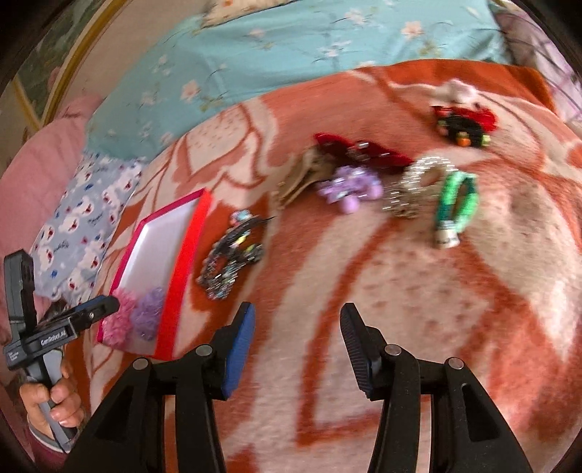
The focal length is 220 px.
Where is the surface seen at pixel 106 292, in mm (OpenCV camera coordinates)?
(-442, 99, 379)

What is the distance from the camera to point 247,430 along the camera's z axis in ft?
0.411

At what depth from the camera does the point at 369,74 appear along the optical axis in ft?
1.151

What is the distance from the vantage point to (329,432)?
10.7cm

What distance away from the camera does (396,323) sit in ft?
0.439

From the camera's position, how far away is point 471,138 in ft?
0.592

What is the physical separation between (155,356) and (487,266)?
0.320 m

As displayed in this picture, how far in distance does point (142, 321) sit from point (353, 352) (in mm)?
277

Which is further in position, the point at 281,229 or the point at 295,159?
the point at 295,159

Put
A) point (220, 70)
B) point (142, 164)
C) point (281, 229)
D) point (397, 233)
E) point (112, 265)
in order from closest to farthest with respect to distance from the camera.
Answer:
point (397, 233)
point (281, 229)
point (220, 70)
point (112, 265)
point (142, 164)

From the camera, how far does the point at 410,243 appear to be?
0.560 ft

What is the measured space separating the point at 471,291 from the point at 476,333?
31 millimetres

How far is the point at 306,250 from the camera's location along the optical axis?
0.222 meters

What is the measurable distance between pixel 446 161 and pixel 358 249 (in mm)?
139

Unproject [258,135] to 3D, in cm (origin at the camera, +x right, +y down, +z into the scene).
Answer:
(-7.8, -24.4, 43.2)

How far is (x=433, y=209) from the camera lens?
0.579 feet

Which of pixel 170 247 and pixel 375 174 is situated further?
pixel 170 247
